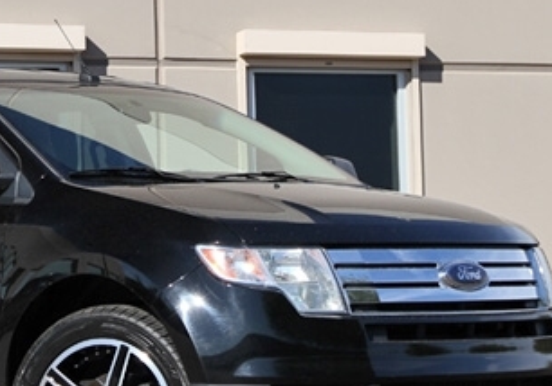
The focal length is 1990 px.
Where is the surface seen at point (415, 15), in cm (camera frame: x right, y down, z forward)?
(98, -125, 1414)

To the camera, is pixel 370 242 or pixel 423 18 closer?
pixel 370 242

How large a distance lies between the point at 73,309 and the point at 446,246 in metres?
1.37

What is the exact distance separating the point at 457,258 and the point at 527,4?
7.47m

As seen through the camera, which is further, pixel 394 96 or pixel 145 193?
pixel 394 96

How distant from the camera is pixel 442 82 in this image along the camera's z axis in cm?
1412

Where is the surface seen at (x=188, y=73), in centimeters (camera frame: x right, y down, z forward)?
(-59, -81, 1351)

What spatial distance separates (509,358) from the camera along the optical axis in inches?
283

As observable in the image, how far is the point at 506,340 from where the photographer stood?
7215 millimetres

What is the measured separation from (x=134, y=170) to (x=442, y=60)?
22.4 ft

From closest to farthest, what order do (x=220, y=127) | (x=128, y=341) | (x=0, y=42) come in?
(x=128, y=341)
(x=220, y=127)
(x=0, y=42)

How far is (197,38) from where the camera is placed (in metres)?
13.6

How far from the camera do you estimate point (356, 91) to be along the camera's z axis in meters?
14.0

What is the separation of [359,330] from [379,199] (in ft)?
2.97

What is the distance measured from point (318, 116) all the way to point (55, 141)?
636 cm

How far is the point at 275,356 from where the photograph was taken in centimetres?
669

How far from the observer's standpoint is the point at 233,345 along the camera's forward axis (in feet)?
21.9

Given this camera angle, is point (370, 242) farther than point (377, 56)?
No

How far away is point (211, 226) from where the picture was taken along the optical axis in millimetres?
6820

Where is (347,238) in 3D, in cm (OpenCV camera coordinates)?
(24, 16, 690)

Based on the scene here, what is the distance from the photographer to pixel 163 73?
1348 cm

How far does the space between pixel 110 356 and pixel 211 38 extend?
685 centimetres

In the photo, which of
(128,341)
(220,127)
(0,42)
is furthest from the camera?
(0,42)
